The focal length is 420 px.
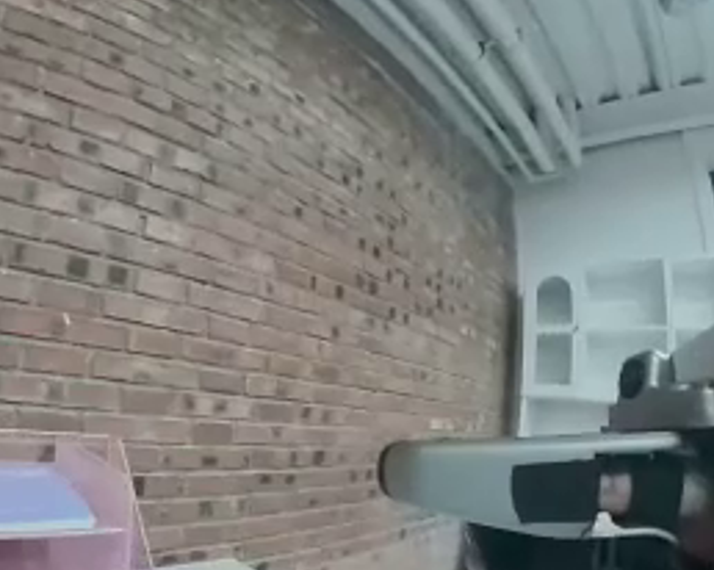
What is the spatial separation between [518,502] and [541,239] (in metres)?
2.765

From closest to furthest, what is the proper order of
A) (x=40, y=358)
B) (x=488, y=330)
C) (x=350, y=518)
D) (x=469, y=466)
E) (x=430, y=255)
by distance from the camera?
(x=469, y=466), (x=40, y=358), (x=350, y=518), (x=430, y=255), (x=488, y=330)

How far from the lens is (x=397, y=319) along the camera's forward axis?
144.4cm

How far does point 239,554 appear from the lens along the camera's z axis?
2.640 feet

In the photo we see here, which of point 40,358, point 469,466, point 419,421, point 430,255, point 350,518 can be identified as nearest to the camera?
point 469,466

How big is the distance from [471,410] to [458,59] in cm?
148.4

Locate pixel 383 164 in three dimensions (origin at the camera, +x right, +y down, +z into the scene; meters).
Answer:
(0.098, -0.411, 1.514)

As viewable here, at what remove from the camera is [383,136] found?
155.4cm

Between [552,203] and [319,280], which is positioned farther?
[552,203]

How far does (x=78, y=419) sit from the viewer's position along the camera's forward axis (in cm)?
57.9

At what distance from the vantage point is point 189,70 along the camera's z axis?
2.985 feet

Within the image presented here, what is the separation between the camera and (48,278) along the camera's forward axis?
583mm

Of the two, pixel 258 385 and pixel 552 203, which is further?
pixel 552 203

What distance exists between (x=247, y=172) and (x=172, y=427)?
0.623 meters

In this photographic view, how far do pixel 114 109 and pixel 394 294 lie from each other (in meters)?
0.998

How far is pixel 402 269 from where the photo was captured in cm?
151.0

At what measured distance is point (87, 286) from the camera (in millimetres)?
637

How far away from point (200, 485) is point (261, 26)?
4.047 feet

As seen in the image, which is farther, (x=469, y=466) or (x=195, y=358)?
(x=195, y=358)

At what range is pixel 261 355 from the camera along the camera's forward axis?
94.5cm

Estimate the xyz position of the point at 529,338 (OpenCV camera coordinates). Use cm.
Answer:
(88.3, 24.5, 220.0)

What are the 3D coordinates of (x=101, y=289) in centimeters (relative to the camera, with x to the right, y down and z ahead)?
(-44.9, -1.0, 65.9)

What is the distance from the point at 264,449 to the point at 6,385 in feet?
1.952
